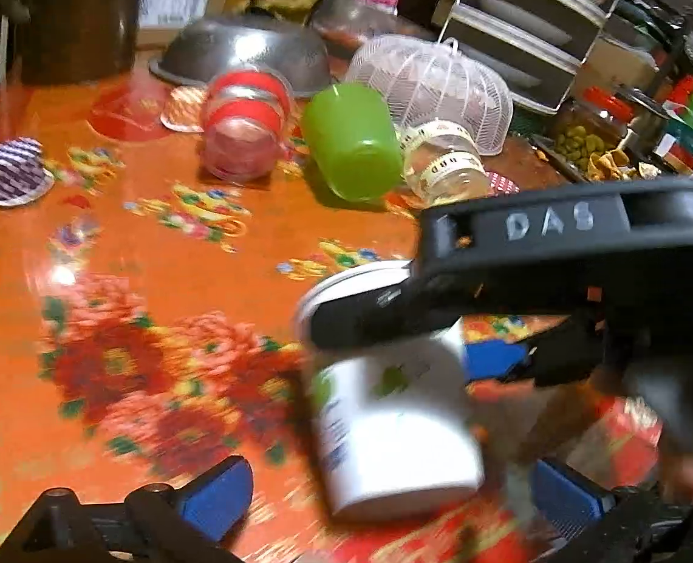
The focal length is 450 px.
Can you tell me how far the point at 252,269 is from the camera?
0.26m

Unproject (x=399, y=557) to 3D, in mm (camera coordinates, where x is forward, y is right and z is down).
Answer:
(153, 19, 108)

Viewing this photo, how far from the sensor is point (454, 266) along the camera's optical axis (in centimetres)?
10.1

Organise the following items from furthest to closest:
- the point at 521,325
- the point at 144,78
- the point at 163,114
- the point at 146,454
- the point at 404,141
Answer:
the point at 144,78
the point at 163,114
the point at 404,141
the point at 521,325
the point at 146,454

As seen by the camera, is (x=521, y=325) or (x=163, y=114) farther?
(x=163, y=114)

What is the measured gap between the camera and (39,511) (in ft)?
0.24

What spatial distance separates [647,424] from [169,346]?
30.4 cm

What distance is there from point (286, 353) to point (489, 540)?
130 millimetres

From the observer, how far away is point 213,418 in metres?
0.18

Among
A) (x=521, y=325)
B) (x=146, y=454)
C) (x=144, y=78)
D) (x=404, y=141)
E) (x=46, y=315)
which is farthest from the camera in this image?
(x=144, y=78)

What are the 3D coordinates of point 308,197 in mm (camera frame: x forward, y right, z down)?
(332, -29, -63)

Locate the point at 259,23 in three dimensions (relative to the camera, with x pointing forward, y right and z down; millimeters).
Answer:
(506, -117, -335)

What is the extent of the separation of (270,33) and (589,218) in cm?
50.4

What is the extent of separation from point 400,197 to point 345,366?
246 mm

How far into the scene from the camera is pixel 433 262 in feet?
0.34

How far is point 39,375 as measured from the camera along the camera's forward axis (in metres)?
0.17

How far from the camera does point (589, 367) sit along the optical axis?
0.528ft

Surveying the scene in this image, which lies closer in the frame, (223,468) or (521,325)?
(223,468)

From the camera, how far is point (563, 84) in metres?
0.64

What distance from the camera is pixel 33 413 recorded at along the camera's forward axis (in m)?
0.15

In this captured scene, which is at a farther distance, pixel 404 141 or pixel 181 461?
pixel 404 141

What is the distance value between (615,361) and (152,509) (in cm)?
14.5

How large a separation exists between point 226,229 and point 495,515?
22.3cm
